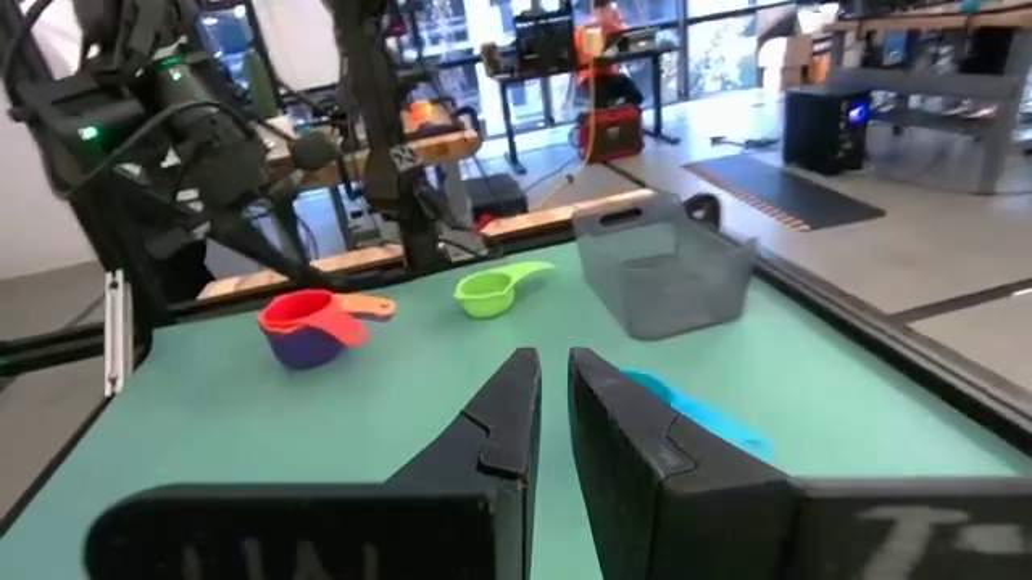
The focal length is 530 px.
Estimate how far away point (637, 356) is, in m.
0.424
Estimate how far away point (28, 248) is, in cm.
303.1
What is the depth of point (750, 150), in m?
2.877
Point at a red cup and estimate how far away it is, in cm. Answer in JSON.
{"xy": [310, 329], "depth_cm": 46.7}
